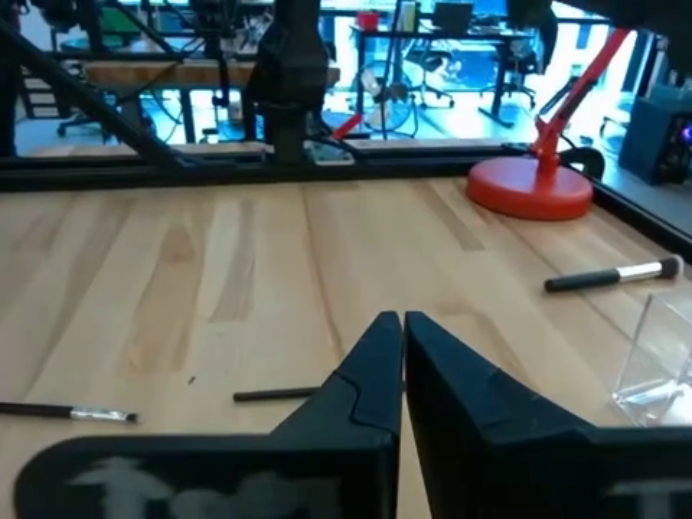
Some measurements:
lens-to-point at (179, 297) distance: 0.375 meters
the point at (42, 215) or the point at (81, 490) in front: The point at (81, 490)
camera depth of the point at (92, 359): 0.312 meters
less depth (the point at (113, 338) vs the point at (224, 410)): The point at (224, 410)
